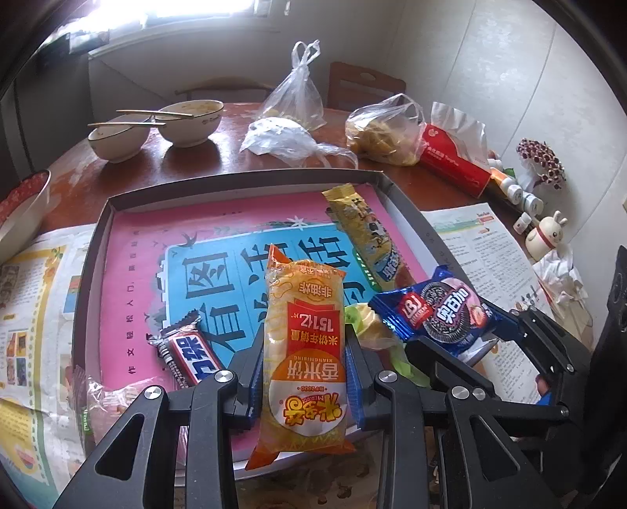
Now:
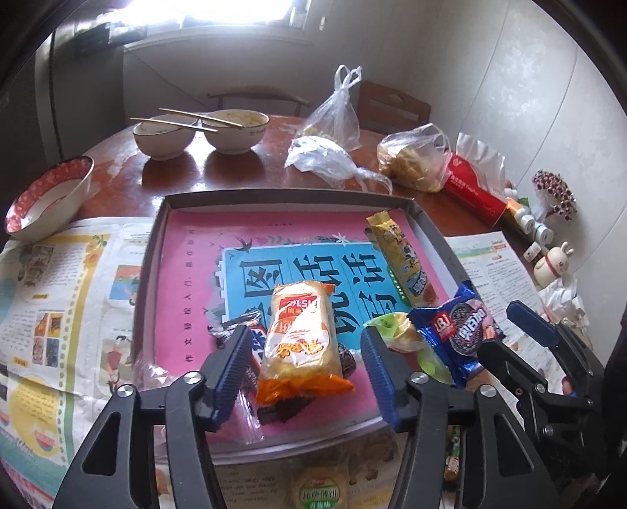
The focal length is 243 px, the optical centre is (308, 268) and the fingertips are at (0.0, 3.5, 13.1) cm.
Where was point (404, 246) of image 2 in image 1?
[370, 222]
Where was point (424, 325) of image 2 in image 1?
[390, 312]
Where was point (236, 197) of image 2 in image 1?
[181, 190]
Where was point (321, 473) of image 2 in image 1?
[275, 496]
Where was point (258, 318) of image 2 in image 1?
[197, 322]
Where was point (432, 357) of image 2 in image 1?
[405, 354]
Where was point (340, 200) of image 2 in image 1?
[296, 180]
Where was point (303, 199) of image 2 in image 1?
[253, 183]
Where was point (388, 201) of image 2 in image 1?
[354, 176]
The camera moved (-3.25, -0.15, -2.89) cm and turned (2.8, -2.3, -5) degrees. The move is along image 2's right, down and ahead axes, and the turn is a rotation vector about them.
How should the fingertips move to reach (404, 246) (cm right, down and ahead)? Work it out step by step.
Match in image 1: (370, 222)
Lens distortion: too large to triangulate
Depth by eye ≈ 20.9 cm
Right of the camera ≈ 8.8 cm
Down from the camera ≈ -2.0 cm
Offset = (right, down, depth) − fingertips = (8.8, -2.0, 20.9) − (0.0, 3.5, 13.1) = (8.8, -5.5, 7.8) cm
Between the fingers? no
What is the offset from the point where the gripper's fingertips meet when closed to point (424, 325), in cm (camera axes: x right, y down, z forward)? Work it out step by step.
Match in image 1: (390, 312)
Lens distortion: too large to triangulate
Depth by eye ≈ 16.1 cm
Right of the camera ≈ 8.6 cm
Down from the camera ≈ 4.2 cm
Offset = (right, down, depth) − fingertips = (8.6, 4.2, 16.1) − (0.0, 3.5, 13.1) = (8.6, 0.7, 3.0) cm
Between the fingers? no
